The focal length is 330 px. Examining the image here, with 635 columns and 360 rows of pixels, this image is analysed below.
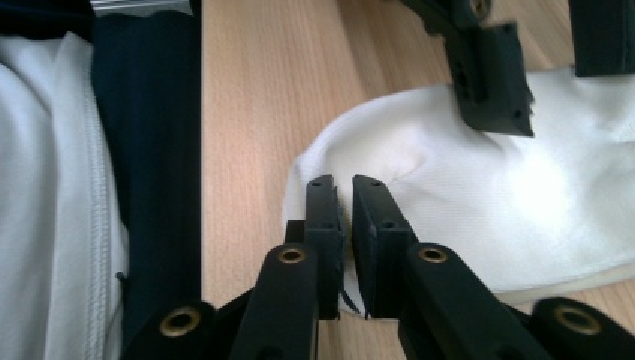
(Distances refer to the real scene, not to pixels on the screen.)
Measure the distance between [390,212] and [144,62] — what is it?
0.172 m

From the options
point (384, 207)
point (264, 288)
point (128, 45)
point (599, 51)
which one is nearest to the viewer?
point (264, 288)

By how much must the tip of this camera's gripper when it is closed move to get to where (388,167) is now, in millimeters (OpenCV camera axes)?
(16, -13, 0)

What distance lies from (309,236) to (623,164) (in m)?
0.111

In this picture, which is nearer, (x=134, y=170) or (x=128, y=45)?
(x=134, y=170)

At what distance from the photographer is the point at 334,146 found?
0.111 metres

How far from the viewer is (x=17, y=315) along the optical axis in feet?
0.410

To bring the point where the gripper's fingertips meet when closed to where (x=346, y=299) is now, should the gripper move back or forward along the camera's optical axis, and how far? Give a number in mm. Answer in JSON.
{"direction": "back", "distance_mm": 21}

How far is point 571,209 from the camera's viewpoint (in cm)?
10.4

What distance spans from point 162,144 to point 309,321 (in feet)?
0.471

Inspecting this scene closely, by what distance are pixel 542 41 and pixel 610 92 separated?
5.0 cm

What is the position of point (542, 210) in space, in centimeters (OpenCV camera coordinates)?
(7.3, 1.0, 10.3)

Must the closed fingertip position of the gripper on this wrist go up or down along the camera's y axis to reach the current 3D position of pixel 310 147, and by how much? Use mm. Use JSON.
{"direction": "up", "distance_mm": 20}

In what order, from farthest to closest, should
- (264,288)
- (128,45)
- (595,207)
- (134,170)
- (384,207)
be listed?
(128,45) → (134,170) → (595,207) → (384,207) → (264,288)

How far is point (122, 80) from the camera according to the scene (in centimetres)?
17.8

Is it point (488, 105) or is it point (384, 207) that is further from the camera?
point (488, 105)

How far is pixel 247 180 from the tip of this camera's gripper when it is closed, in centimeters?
4.0

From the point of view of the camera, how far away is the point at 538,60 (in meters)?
0.153

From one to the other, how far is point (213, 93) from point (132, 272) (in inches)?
3.50

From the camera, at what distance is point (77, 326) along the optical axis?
0.439ft

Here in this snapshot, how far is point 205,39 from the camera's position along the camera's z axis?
0.160 m

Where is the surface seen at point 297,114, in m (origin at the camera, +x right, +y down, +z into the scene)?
(-0.008, -0.029, 0.140)

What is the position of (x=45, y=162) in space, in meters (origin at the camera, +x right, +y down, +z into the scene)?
(-0.123, -0.008, 0.147)

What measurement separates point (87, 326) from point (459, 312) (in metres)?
0.151

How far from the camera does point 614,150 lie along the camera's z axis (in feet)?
0.366

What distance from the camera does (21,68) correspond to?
6.70 inches

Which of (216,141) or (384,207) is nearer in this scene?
(384,207)
